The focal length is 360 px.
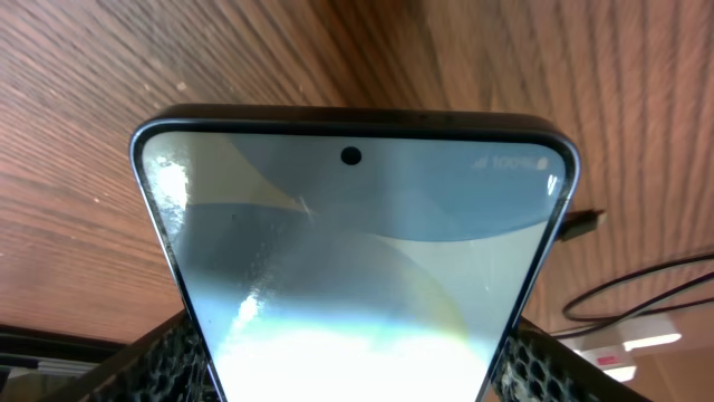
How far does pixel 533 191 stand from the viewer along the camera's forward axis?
0.063 m

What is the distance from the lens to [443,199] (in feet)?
0.211

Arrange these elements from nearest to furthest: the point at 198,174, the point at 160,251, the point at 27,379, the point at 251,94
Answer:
the point at 198,174 < the point at 251,94 < the point at 160,251 < the point at 27,379

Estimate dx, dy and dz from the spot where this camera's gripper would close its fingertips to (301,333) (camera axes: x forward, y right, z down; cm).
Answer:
(-1.0, -1.2, -0.3)

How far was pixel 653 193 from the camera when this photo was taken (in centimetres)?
18.6

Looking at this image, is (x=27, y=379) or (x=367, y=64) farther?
(x=27, y=379)

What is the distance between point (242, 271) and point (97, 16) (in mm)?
76

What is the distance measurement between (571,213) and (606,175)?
3.3 cm

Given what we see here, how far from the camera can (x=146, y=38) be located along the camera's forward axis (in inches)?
3.81

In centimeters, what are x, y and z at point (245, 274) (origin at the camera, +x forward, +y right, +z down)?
(7.7, -2.4, 1.5)

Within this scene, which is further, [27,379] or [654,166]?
[27,379]

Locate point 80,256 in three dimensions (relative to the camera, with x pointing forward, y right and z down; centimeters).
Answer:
(19.4, -14.9, 2.9)

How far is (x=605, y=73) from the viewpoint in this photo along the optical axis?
119 millimetres

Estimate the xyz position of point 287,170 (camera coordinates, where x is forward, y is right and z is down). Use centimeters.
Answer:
(6.3, -1.2, -0.5)

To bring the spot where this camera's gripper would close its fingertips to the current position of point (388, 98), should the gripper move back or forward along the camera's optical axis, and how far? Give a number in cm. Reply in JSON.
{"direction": "forward", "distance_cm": 2.6}

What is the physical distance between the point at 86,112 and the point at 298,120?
0.097 meters

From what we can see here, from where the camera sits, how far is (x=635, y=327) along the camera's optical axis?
417 mm

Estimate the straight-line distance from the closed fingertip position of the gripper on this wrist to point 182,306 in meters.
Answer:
0.220

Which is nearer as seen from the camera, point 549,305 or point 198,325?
point 198,325

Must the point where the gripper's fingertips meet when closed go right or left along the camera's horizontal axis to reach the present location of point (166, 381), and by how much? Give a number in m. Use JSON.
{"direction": "left", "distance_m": 0.038}

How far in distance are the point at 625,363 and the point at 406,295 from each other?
1.512 feet

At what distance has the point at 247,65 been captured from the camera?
0.106 meters

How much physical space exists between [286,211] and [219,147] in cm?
1.6

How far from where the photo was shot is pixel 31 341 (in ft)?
0.952

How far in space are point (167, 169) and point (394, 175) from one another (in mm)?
40

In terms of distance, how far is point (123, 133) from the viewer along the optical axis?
12.4cm

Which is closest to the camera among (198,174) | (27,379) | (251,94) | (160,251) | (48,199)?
(198,174)
